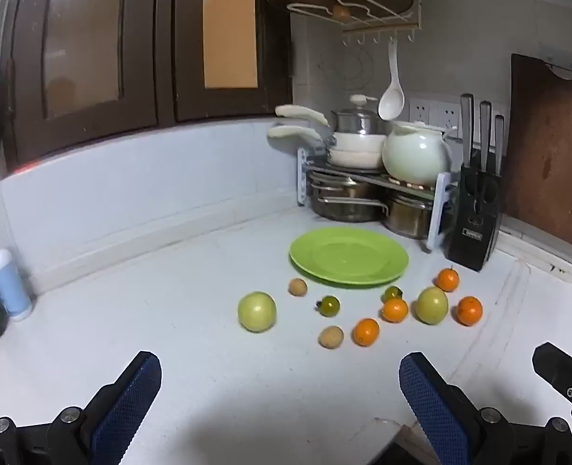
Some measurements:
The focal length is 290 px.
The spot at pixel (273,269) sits 50.6 centimetres from the camera.
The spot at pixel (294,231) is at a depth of 67.0 centimetres.
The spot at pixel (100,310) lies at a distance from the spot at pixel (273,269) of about 31.0 centimetres.
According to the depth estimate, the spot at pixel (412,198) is 60.0 centimetres from the camera.
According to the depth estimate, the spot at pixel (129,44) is 48.1 centimetres from the camera.
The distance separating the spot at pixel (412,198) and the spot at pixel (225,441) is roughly 58.2 centimetres.
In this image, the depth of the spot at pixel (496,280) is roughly 45.5 centimetres.
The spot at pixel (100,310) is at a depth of 39.2 centimetres.
